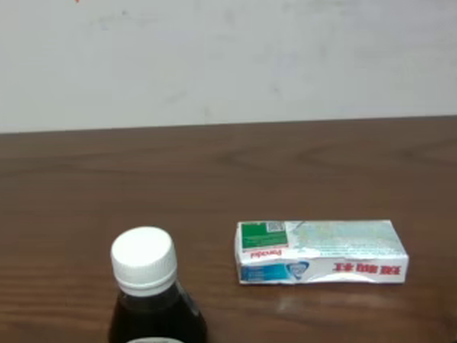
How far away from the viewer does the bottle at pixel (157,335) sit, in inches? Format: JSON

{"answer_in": 9.2}

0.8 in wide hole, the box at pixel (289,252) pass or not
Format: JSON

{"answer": false}

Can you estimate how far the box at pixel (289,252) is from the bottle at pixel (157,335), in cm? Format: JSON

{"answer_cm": 13.5}

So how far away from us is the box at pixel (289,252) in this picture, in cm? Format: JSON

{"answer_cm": 33.6}

